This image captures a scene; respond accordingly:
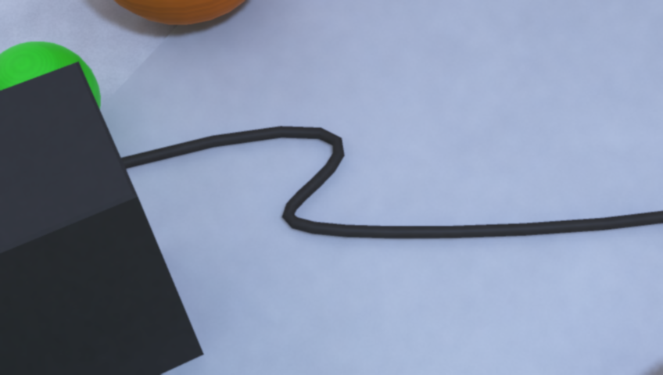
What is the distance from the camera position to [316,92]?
12.66 inches

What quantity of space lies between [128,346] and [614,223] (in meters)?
0.161

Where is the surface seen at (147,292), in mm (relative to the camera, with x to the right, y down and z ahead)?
(-47, 27, 220)

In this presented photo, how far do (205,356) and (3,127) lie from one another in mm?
107

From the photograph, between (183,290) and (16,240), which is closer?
(16,240)

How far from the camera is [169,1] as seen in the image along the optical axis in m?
0.303

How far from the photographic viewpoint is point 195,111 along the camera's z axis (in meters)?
0.318

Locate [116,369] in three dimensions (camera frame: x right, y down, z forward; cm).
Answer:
(-6.2, 5.2, 24.8)

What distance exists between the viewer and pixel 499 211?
294mm

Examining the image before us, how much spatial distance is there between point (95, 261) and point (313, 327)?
95 millimetres

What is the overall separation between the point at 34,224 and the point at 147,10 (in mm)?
148

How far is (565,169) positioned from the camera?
30.2 centimetres

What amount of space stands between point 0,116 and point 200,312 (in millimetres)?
105

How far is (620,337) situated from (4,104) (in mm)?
193

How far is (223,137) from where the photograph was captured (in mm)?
307

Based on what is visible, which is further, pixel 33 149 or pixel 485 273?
pixel 485 273

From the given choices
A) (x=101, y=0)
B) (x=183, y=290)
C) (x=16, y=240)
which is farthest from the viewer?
(x=101, y=0)

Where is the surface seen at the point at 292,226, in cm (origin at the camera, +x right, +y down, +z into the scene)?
(-1.3, 1.3, 28.9)

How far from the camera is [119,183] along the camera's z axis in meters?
0.185

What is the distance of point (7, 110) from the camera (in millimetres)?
196

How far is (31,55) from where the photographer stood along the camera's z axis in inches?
11.10

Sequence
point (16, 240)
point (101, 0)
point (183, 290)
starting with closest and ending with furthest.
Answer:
point (16, 240) < point (183, 290) < point (101, 0)
